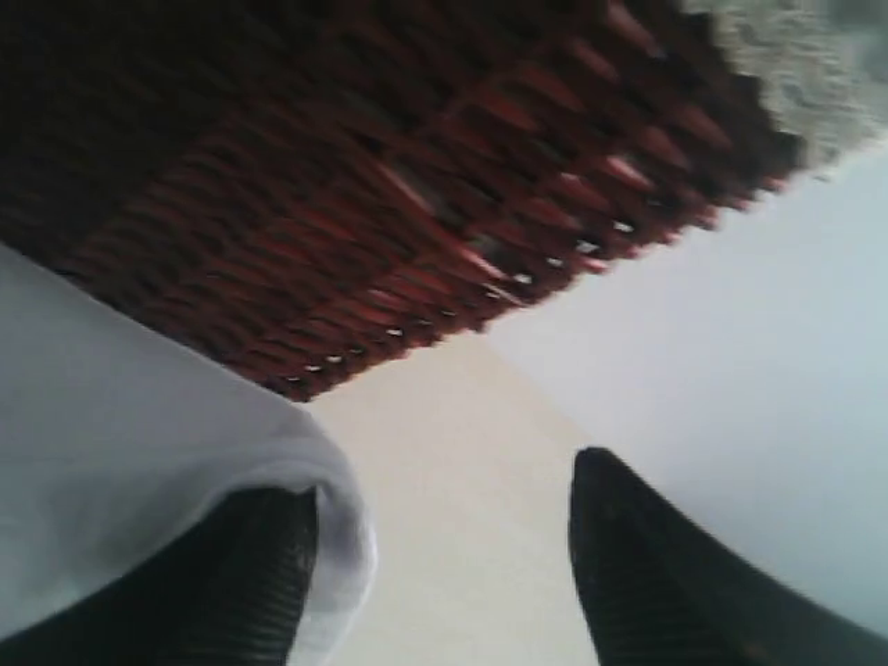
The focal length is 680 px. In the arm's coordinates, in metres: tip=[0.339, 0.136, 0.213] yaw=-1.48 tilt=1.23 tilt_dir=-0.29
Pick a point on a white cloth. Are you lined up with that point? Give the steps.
White cloth: pixel (815, 52)
Going straight down, the gripper lands: below the picture
Error right in the picture ≈ 0.059 m
Error up in the picture ≈ 0.123 m
Picture right, in the arm's axes = (cos(yaw), sin(yaw)) = (cos(-1.48), sin(-1.48)) = (0.091, -0.996)
Picture up, in the arm's axes = (-sin(yaw), cos(yaw)) = (0.996, 0.091)
Move = error right × picture right + error up × picture up = 0.059 × (0.091, -0.996) + 0.123 × (0.996, 0.091) = (0.128, -0.048) m
Target = tip + move = (0.339, 0.136) + (0.128, -0.048) = (0.467, 0.088) m
Distance to move = √(0.128² + (-0.048)²) = 0.137 m
Lined up (within 0.02 m)? 0.137 ≥ 0.02, so no
